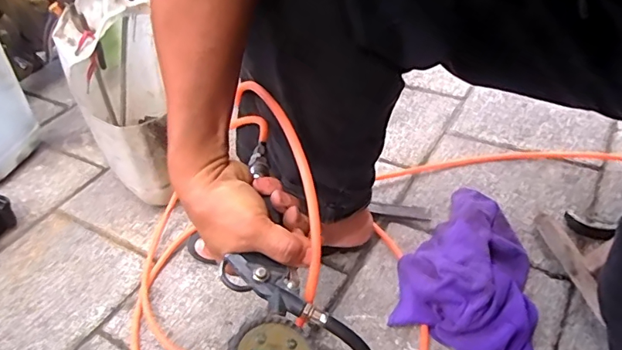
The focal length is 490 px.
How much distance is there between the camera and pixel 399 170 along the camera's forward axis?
832 millimetres

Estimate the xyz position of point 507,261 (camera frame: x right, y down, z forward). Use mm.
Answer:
(249, 112, 649)

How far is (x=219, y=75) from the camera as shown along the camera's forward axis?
15.97 inches

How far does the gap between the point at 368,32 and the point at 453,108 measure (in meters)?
0.588

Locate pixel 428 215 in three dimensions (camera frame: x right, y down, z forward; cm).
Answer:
(17.6, 6.4, 76.1)

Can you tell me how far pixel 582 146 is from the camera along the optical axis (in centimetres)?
88.5

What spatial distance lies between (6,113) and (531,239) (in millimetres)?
899

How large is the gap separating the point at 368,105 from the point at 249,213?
0.205 metres

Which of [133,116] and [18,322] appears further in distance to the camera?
[133,116]

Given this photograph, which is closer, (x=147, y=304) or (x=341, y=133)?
(x=341, y=133)

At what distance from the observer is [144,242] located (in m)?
0.726

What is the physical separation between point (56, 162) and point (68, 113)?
17.3 centimetres

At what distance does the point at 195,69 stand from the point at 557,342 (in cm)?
51.3

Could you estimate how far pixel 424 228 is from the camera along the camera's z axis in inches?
29.29

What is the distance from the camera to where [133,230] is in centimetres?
74.8

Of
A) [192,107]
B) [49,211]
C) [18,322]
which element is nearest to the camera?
[192,107]

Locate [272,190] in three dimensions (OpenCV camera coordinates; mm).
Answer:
(-38, 15, 460)

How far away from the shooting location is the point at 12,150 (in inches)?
33.54

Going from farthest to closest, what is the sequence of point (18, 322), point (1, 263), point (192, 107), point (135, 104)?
point (135, 104), point (1, 263), point (18, 322), point (192, 107)

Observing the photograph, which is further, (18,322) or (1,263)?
(1,263)

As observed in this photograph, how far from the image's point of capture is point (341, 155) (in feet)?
1.809

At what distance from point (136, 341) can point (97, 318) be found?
2.84 inches

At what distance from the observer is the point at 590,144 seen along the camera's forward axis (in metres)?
0.883
